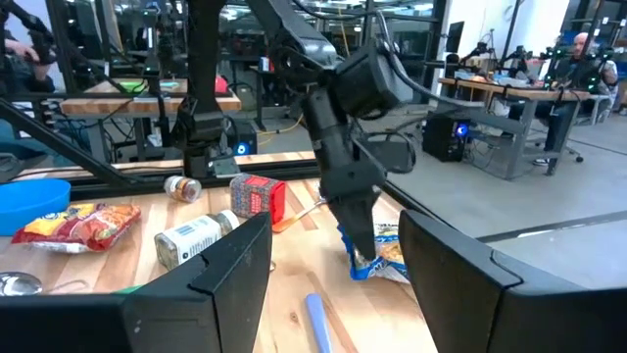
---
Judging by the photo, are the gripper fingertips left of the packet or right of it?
right
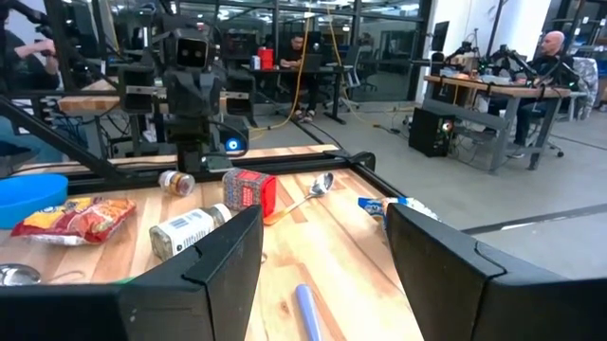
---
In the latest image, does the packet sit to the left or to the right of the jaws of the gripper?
left
